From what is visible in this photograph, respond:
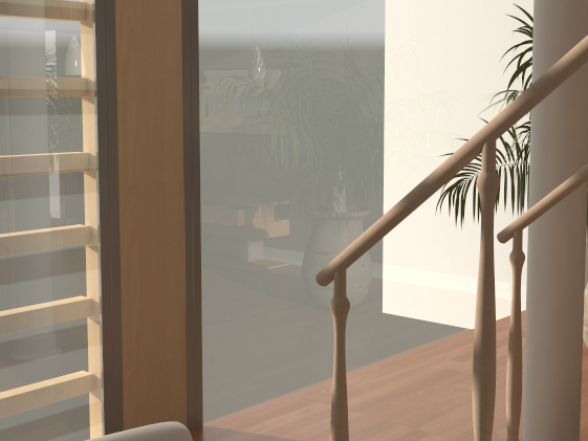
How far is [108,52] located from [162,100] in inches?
13.5

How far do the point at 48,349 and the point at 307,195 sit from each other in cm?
165

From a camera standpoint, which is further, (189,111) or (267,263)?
(267,263)

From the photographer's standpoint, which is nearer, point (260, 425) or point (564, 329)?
point (564, 329)

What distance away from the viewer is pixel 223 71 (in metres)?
4.32

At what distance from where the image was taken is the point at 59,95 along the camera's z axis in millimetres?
3661

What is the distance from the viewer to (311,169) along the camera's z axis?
4851 mm

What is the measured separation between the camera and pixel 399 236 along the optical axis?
5.50m

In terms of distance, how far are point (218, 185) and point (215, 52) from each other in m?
0.62

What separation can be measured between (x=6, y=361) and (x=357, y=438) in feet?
5.23

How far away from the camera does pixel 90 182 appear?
381 cm

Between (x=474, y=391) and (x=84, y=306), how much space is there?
84.9 inches

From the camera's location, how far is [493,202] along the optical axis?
2.03m

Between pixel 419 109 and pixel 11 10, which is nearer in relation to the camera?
pixel 11 10

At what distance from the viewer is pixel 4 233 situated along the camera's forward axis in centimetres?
354

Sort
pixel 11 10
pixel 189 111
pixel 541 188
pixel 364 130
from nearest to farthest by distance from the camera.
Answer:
1. pixel 541 188
2. pixel 11 10
3. pixel 189 111
4. pixel 364 130

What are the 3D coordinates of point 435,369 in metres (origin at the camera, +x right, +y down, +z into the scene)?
(0.81, 0.85, 5.29)

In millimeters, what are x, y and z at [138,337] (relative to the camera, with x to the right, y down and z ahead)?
(-672, 508, 4070)

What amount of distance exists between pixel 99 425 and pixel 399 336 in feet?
7.20

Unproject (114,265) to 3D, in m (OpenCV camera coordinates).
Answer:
(-0.75, 0.19, 3.94)

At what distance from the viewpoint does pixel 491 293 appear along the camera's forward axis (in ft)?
6.75

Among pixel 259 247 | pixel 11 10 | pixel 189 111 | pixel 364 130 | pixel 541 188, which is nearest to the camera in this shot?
pixel 541 188

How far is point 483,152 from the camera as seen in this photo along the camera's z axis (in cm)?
202
